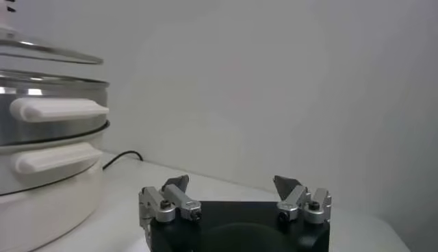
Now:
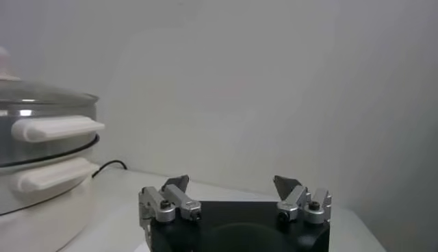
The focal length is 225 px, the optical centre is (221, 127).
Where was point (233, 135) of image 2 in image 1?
[249, 130]
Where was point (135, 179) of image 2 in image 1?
[150, 171]
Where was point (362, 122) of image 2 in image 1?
[398, 120]
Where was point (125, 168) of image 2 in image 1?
[141, 159]
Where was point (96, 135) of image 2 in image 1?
[107, 122]
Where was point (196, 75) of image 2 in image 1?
[213, 65]
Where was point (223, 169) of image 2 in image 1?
[238, 165]
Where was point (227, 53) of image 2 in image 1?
[247, 41]
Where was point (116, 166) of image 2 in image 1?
[131, 156]
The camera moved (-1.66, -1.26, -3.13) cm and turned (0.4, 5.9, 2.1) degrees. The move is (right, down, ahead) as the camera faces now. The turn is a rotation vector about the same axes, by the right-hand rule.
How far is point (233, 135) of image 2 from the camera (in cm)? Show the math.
Same point in image 1: (249, 130)
Lens distortion: small
Without the rotation = (249, 130) rotated by (-0.4, -5.9, -2.1) degrees = (226, 131)
Shift in x = 226 - 233 = -7 px, too small to triangulate
Estimated depth ≈ 58.0 cm
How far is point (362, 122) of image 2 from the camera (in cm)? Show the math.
Same point in image 1: (398, 120)
Lens distortion: small
Without the rotation = (398, 120) rotated by (-0.4, -5.9, -2.1) degrees = (363, 116)
Shift in y = 116 - 122 = -6 px, too small to triangulate
Estimated depth ≈ 51.0 cm
